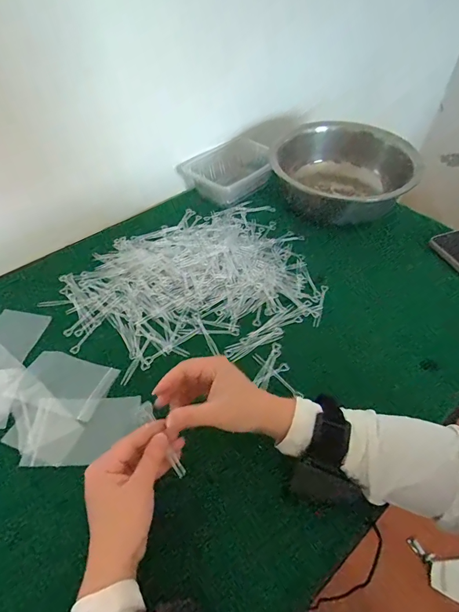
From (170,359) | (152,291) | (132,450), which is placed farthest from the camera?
(152,291)

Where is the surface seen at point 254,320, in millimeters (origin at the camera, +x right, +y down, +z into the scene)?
(37, 21, 536)

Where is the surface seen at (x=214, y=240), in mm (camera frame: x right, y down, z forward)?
(-26, -114, 632)

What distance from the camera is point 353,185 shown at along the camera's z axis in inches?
29.30

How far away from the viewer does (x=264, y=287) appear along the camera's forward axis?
1.843 ft

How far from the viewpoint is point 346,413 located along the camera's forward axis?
0.378 m

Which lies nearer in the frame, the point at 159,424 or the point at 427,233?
the point at 159,424

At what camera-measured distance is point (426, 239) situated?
633mm

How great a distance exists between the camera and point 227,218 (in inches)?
26.72

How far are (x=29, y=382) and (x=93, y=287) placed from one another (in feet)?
0.582

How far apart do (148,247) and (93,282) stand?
0.351 ft

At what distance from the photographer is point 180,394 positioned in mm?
372

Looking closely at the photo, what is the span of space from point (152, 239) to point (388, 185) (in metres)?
0.459

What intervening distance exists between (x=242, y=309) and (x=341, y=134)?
42.7cm

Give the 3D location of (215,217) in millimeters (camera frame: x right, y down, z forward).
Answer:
(-26, -166, 685)

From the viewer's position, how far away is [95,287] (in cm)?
57.6

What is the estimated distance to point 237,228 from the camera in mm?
662

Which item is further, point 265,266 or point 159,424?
point 265,266

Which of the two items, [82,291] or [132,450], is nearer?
[132,450]

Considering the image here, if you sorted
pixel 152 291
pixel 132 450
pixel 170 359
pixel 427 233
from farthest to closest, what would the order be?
pixel 427 233
pixel 152 291
pixel 170 359
pixel 132 450

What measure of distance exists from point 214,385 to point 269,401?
0.060 m

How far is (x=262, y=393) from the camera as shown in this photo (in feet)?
1.258

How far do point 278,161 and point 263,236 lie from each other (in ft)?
0.453
